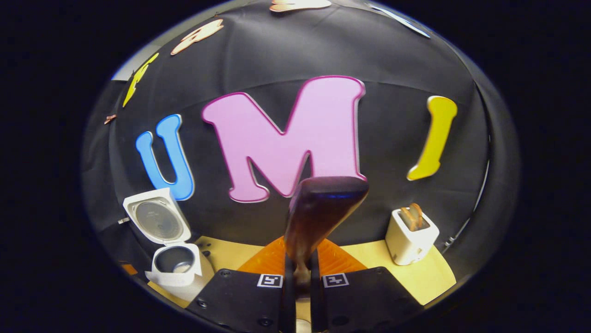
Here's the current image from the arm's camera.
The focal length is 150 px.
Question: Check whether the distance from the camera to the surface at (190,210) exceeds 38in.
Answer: No

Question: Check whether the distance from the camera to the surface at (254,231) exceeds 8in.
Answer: Yes

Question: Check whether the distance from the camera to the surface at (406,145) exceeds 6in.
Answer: Yes

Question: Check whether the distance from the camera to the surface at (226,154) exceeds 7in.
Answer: Yes

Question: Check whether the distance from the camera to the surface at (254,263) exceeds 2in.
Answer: Yes

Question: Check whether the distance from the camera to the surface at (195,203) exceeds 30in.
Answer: No

